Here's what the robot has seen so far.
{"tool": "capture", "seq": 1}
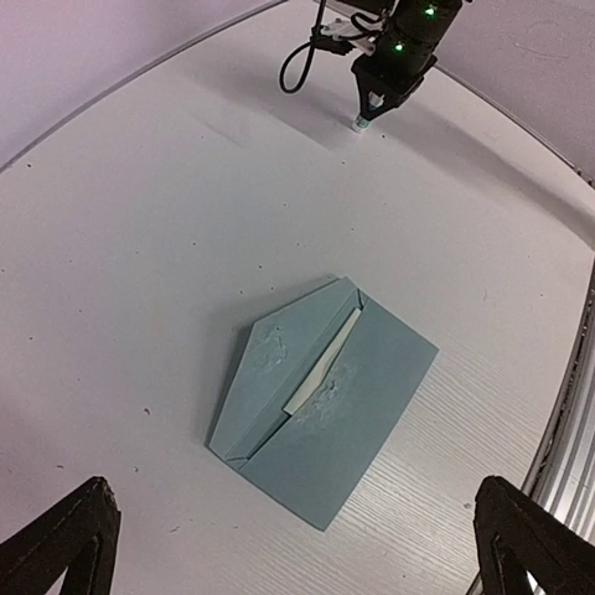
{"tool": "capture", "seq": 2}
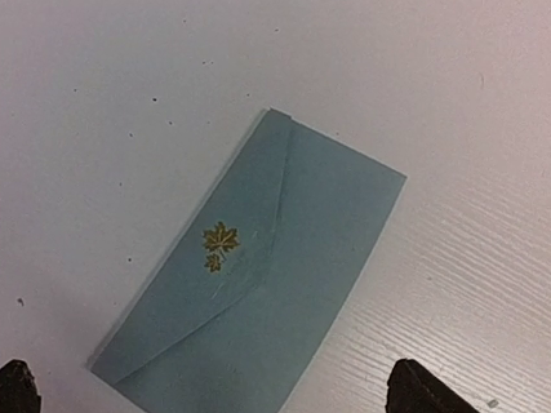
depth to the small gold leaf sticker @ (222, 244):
28.0 centimetres.
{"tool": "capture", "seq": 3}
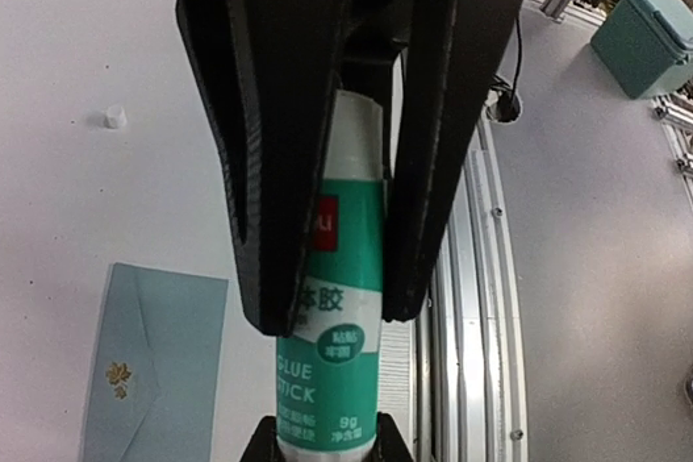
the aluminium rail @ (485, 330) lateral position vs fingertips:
15.8 centimetres right.
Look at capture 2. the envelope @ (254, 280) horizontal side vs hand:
Right.
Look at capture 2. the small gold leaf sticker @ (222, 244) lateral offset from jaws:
0.4 centimetres right.
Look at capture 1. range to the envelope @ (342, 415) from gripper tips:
29.8 centimetres.
